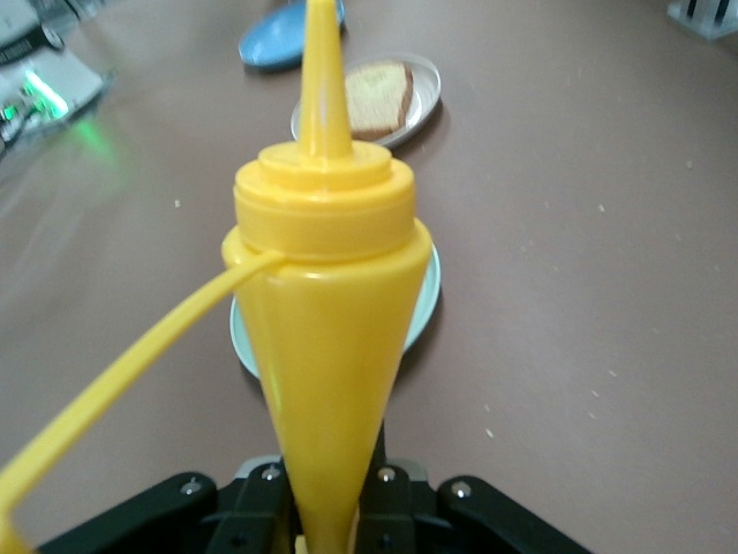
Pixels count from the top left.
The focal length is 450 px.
Input: Point [520, 181] vs point [168, 64]: is the first one nearer the camera? Yes or no?
Output: Yes
Input: By how much does the camera's distance to point [202, 23] exceed its distance to point [110, 320]? I need it in inches.
Output: About 20.2 inches
Input: I want the one farther from the camera, point [396, 113] or point [541, 465].
Output: Point [396, 113]
Input: What's the depth of point [624, 37] in this frame? I need it in inches.
Output: About 20.7 inches
